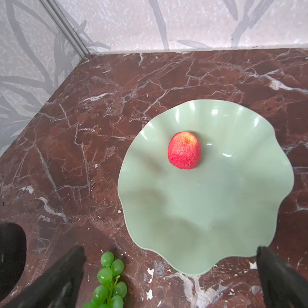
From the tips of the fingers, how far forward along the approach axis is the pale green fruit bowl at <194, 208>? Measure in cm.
about 13.9 centimeters
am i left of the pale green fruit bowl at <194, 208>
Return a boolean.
true
